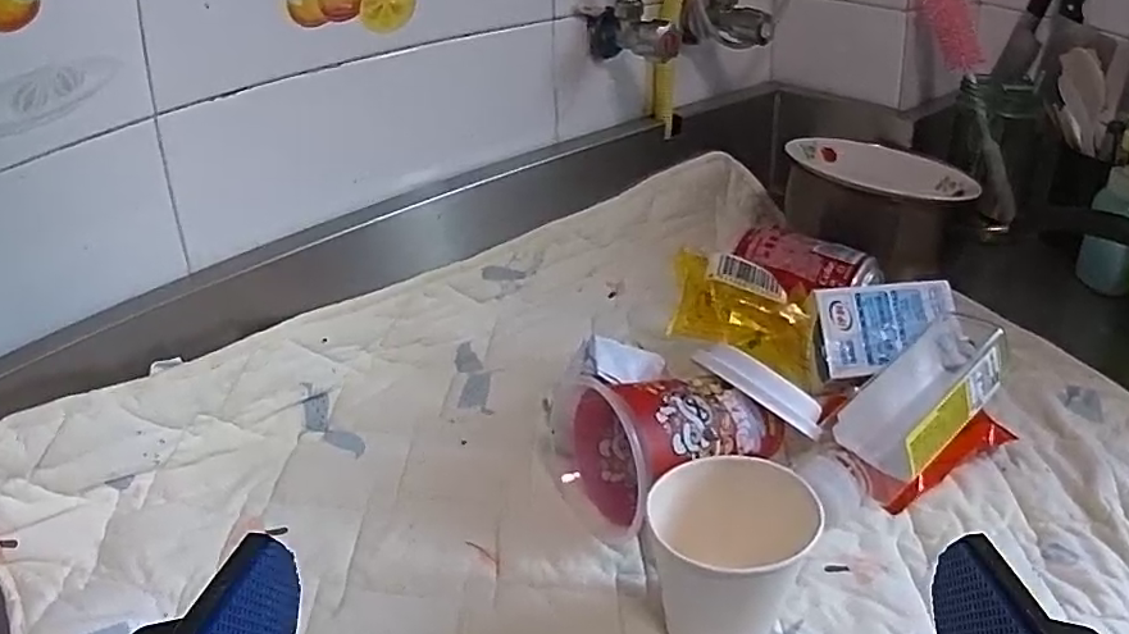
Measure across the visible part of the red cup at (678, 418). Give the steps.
Real size ≈ 10.4 cm
Opposite edges: (578, 471), (734, 389)
Size in the image = √((734 - 578)² + (471 - 389)²) = 176 px
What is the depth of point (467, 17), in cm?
54.7
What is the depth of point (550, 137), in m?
0.654
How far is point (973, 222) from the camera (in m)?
0.632
